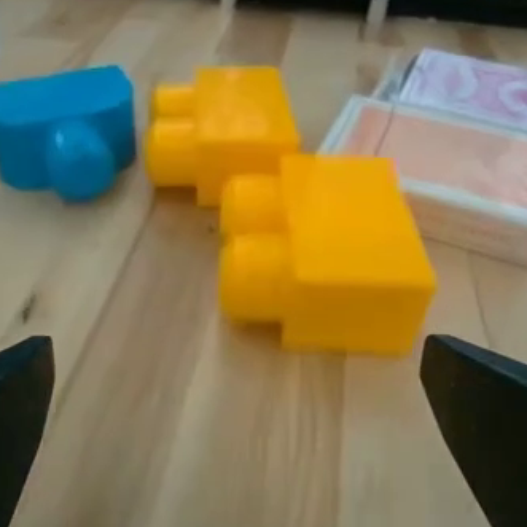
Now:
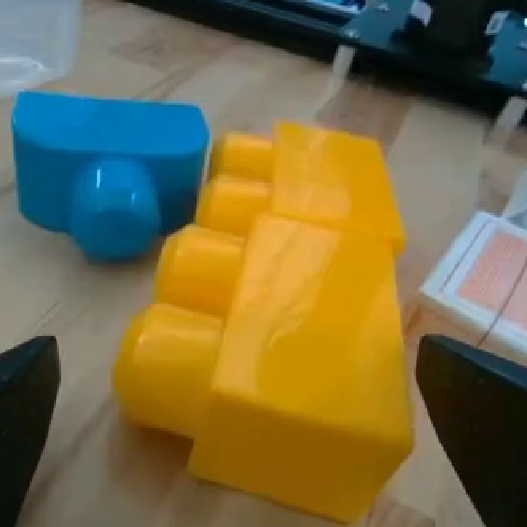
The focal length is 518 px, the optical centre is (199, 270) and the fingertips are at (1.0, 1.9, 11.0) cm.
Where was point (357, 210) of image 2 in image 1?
[272, 127]
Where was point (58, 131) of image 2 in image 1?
[18, 110]
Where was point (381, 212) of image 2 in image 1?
[287, 122]
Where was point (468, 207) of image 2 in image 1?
[346, 96]
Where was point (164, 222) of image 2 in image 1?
[117, 160]
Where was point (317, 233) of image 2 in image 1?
[246, 150]
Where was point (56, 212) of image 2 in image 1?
[35, 174]
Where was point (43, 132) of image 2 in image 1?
[7, 114]
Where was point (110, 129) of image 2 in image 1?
[56, 99]
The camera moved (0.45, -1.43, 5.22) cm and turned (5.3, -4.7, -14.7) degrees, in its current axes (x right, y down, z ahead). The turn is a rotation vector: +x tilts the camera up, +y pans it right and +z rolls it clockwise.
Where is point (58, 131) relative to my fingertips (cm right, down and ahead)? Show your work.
In image 1: (18, 110)
Lens distortion: small
Corrected for the turn = (18, 110) rotated by (-5.3, 4.7, 14.7) degrees = (106, 130)
Shift in x = 106 - 58 = 48 px
Pixels from centre = 106 - 199 = -93 px
Depth = (focal length * move right - pixels from centre * move ahead) / shift = (518 * 0.45 - (-93) * 5.22) / 48 = (233.1 - (-485.46)) / 48 = 718.56 / 48 = 15.0 cm
Right of the camera = (x - centre x) * depth / focal length = (58 - 199) * 15.0 / 518 = -4.1 cm
Down from the camera = (y - centre y) * depth / focal length = (131 - 270) * 15.0 / 518 = -4.0 cm
From the fingertips = (right, down, depth) - fingertips = (-4.1, -4.0, 15.0) - (1.0, 1.9, 11.0) = (-5.1, -5.9, 4.0) cm
Would the fingertips close on that exact spot? no
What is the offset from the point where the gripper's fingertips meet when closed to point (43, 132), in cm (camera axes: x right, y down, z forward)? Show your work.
In image 1: (7, 114)
Lens distortion: small
Corrected for the turn = (7, 114) rotated by (-5.3, 4.7, 14.7) degrees = (95, 132)
Shift in x = 95 - 43 = 52 px
Pixels from centre = 95 - 199 = -104 px
Depth = (focal length * move right - pixels from centre * move ahead) / shift = (518 * 0.45 - (-104) * 5.22) / 52 = (233.1 - (-542.88)) / 52 = 775.98 / 52 = 14.9 cm
Right of the camera = (x - centre x) * depth / focal length = (43 - 199) * 14.9 / 518 = -4.5 cm
Down from the camera = (y - centre y) * depth / focal length = (132 - 270) * 14.9 / 518 = -4.0 cm
From the fingertips = (right, down, depth) - fingertips = (-4.5, -4.0, 14.9) - (1.0, 1.9, 11.0) = (-5.5, -5.9, 3.9) cm
Would the fingertips close on that exact spot? no
